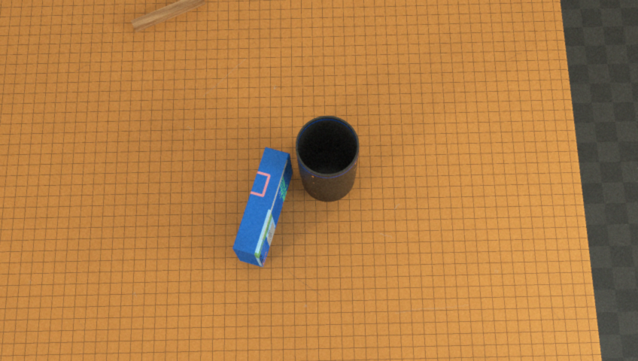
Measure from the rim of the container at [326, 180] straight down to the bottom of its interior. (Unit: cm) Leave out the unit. 8
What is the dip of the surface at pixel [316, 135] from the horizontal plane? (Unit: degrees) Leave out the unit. 90
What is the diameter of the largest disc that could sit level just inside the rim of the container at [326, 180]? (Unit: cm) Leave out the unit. 4
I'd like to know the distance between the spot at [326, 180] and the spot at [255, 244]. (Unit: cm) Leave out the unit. 7
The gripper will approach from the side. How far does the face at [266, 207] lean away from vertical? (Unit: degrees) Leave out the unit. 89
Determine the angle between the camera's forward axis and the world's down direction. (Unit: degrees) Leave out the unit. 16
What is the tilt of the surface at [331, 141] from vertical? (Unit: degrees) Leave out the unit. 1
